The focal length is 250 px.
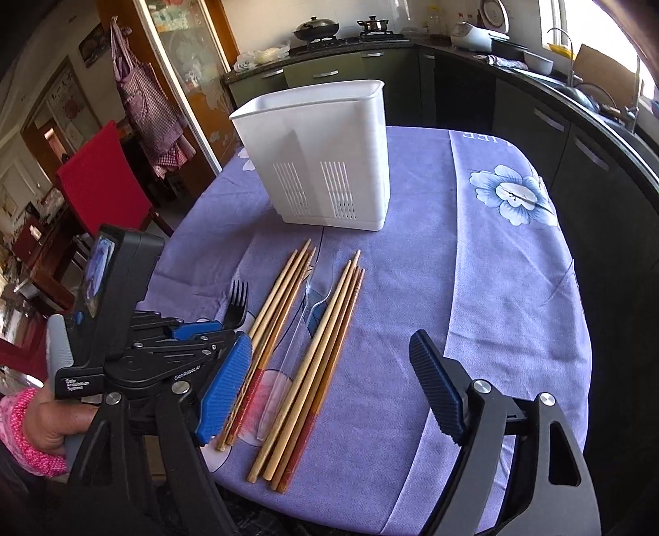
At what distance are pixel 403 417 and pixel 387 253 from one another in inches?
6.37

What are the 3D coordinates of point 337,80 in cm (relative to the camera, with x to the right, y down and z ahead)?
(6.1, -116.6, 122.3)

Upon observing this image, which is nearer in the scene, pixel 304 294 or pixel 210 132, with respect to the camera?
pixel 304 294

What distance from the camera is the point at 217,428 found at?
0.231 ft

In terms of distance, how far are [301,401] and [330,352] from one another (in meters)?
0.05

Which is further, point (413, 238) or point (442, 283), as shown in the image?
point (413, 238)

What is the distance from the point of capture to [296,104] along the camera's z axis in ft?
0.56

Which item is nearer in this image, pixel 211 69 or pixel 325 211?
pixel 325 211

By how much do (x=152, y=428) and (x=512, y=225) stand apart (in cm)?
35.7

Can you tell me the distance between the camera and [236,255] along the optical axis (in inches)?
12.23

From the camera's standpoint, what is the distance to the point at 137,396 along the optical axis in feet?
0.32

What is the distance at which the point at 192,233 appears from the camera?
1.200 ft

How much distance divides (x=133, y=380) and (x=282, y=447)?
0.13 meters

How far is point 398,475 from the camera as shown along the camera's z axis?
14.3cm

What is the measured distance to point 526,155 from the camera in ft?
1.91

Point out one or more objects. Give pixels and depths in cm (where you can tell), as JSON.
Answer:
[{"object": "pink sleeve", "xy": [16, 430]}, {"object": "red chair", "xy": [103, 177]}, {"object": "fork", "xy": [238, 297], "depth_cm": 27.0}]

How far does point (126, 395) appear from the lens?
94mm

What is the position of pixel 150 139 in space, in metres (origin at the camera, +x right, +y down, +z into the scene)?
(-0.884, -0.665, 0.912)
